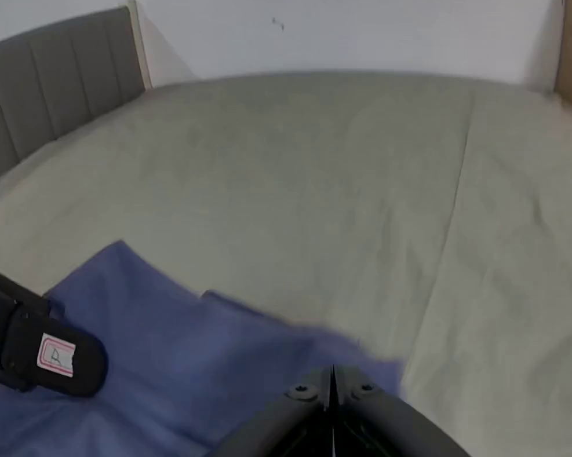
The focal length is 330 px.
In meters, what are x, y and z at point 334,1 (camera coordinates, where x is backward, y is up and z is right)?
(-0.868, 0.712, 0.125)

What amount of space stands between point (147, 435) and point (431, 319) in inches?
8.12

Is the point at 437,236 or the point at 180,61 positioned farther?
the point at 180,61

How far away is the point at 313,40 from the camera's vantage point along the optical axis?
3.175 feet

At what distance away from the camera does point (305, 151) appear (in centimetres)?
46.1

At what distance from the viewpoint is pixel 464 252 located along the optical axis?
0.26 metres

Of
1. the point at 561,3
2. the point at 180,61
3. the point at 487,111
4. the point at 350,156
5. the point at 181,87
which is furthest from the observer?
the point at 180,61

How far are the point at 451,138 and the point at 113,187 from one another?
521 mm

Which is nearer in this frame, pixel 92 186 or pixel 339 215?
pixel 339 215

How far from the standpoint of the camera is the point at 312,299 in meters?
0.24

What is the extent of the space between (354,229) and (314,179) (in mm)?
108

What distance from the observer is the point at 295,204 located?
35.2 cm

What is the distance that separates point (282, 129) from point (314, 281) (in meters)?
0.36

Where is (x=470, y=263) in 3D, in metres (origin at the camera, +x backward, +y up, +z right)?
(-0.246, -0.031, 0.154)

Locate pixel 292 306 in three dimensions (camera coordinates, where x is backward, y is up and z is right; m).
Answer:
(-0.243, -0.058, 0.004)

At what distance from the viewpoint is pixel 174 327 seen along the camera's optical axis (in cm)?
23.5

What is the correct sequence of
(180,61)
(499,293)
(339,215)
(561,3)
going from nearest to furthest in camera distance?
1. (499,293)
2. (339,215)
3. (561,3)
4. (180,61)

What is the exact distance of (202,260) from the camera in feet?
0.98

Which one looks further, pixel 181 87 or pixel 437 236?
pixel 181 87

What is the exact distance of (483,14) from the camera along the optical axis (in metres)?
0.73

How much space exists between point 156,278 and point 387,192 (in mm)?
252

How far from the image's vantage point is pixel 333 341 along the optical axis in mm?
208

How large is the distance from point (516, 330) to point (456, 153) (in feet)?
0.97
